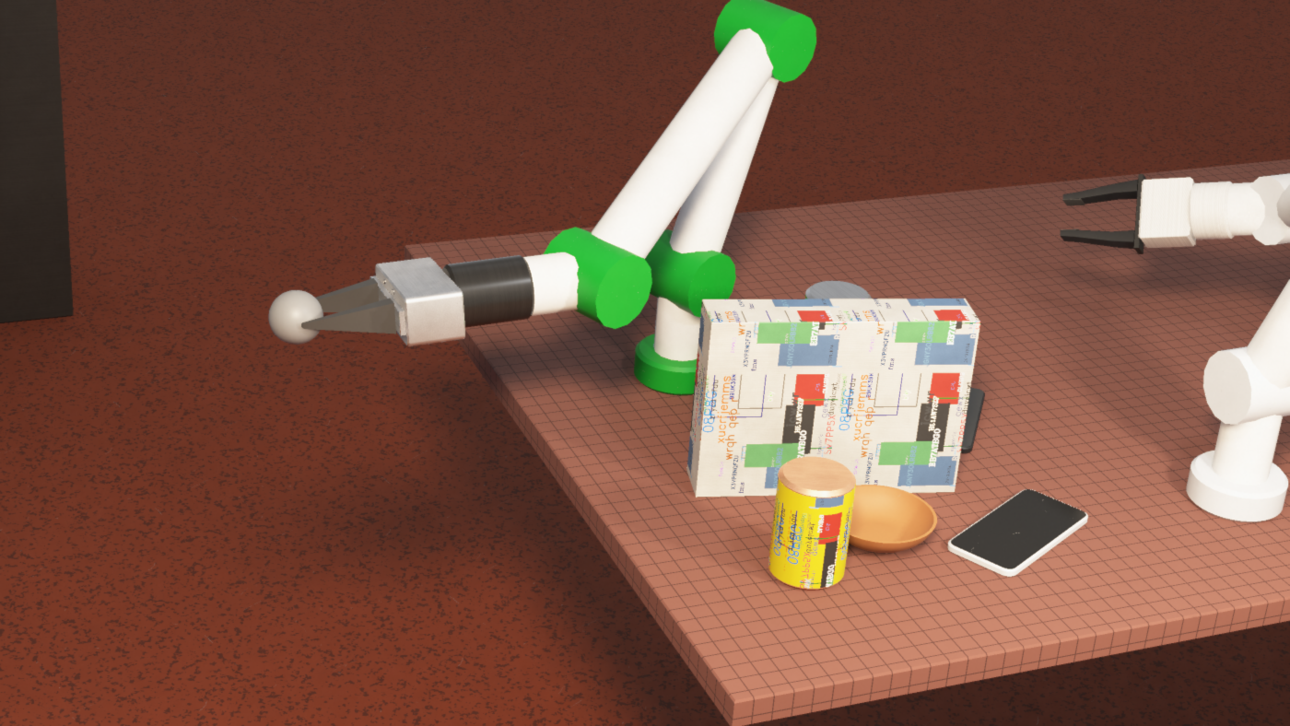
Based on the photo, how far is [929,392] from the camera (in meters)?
2.212

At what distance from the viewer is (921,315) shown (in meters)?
2.186

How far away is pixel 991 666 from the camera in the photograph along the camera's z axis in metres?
2.018

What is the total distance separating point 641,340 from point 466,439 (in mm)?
1447

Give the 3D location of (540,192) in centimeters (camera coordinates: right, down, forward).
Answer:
(-23.6, -38.5, 491.2)

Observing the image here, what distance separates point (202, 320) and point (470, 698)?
1.332 m

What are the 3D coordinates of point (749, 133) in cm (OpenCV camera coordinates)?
(11.3, -24.8, 235.1)

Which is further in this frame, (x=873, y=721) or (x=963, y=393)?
(x=873, y=721)

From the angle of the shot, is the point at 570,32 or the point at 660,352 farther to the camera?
the point at 570,32

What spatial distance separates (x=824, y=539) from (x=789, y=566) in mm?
46

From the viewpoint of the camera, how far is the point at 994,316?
2669 millimetres

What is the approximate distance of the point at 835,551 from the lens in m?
2.068

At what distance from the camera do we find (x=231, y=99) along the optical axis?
5302 millimetres

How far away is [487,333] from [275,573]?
3.478 ft

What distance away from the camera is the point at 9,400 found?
12.736 ft

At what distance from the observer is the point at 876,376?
2194 millimetres

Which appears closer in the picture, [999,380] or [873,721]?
[999,380]
